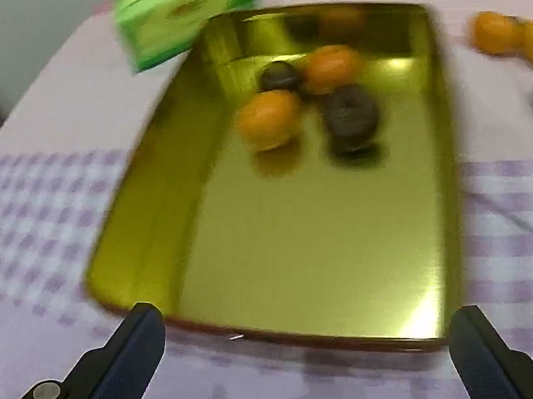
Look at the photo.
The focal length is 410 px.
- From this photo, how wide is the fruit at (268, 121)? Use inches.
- ~1.6 in.
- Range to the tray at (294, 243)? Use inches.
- ~9.0 in.
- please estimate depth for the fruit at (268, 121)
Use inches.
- ~9.7 in.
